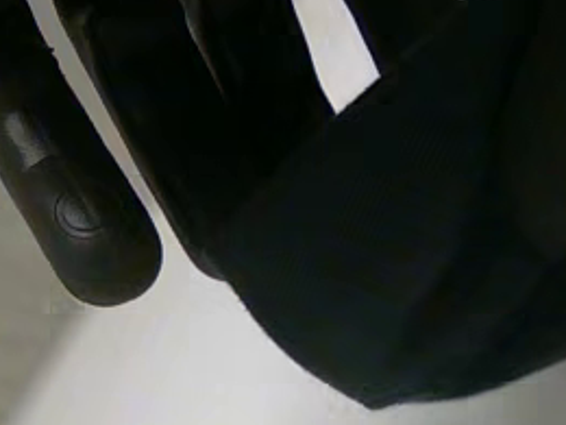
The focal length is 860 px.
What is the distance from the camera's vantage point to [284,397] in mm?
356

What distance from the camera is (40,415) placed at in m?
0.562

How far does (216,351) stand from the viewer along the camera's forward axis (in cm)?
42.5

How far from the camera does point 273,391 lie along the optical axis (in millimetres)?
365

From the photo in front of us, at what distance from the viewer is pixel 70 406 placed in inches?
20.95

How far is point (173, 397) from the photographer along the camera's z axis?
433 mm

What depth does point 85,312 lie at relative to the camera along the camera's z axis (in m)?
0.607

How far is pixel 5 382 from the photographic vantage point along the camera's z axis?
59.2cm
